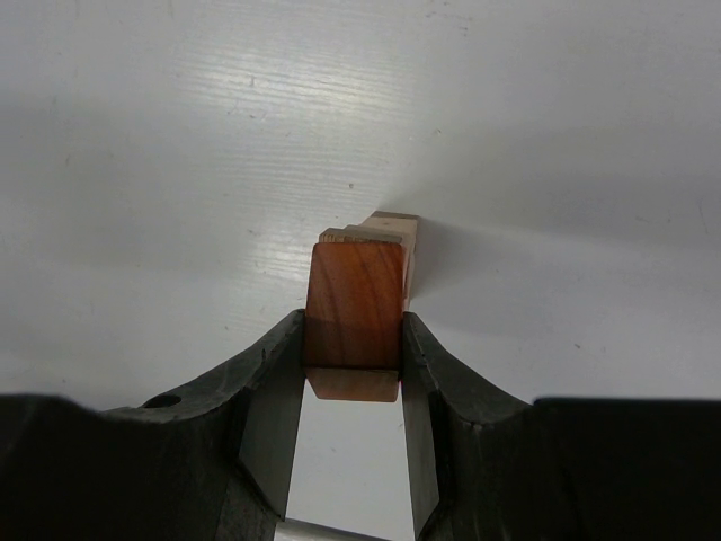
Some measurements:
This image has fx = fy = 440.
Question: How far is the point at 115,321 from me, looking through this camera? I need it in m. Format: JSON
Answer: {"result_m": 0.342}

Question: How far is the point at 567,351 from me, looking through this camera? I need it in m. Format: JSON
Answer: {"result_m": 0.296}

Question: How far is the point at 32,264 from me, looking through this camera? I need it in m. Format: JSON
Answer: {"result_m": 0.339}

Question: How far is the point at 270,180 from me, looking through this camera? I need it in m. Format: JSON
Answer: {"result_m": 0.295}

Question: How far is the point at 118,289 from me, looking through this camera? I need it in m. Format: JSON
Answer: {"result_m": 0.334}

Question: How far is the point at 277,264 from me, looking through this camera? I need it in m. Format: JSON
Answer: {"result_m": 0.310}

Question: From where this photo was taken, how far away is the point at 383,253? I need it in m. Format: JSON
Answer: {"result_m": 0.142}

